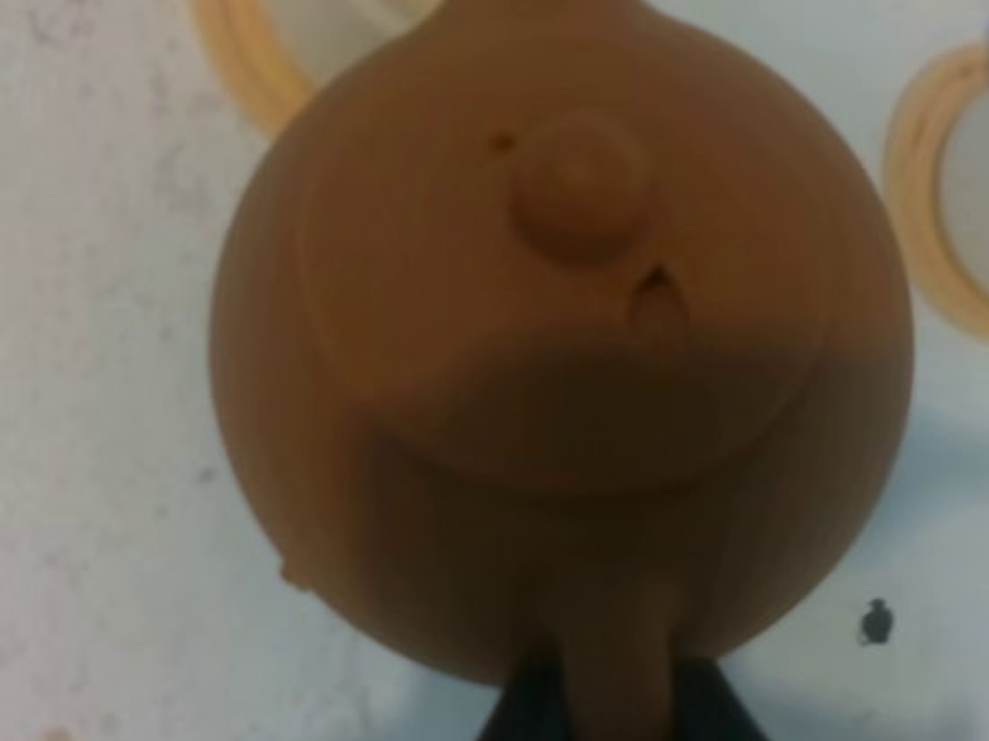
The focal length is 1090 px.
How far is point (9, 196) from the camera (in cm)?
17.8
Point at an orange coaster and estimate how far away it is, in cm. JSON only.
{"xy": [248, 54], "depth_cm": 19.1}
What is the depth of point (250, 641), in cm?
19.0
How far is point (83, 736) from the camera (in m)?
0.18
